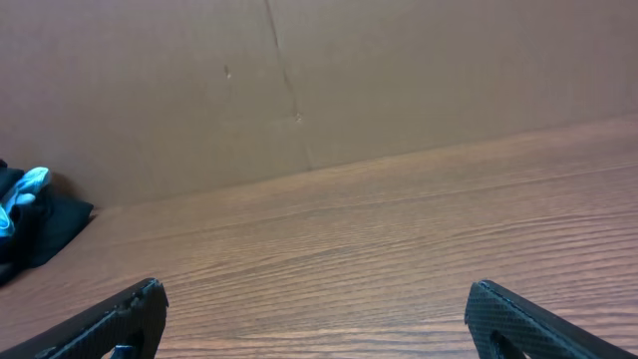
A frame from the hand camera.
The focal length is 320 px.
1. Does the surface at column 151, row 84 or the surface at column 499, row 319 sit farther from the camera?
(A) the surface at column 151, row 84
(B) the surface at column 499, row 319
(A) the surface at column 151, row 84
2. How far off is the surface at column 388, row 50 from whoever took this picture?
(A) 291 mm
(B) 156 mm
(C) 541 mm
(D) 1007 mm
(C) 541 mm
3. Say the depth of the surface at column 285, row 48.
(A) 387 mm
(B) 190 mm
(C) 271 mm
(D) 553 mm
(D) 553 mm
